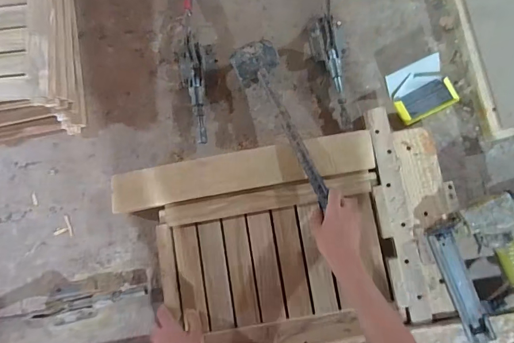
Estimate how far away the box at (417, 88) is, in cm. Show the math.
Opposite edges: (393, 106), (450, 79)
Physical span: about 13.2 cm
Span in the image = sqrt((450 - 393)^2 + (106 - 79)^2) = 63 px
Focal length: about 340 px
Depth = focal length * physical span / span in the image = 340 * 13.2 / 63 = 71.2 cm
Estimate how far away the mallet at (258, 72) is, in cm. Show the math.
Opposite edges: (244, 45), (325, 209)
Physical span: about 37.2 cm
Span in the image = sqrt((325 - 244)^2 + (209 - 45)^2) = 183 px
Depth = focal length * physical span / span in the image = 340 * 37.2 / 183 = 69.1 cm
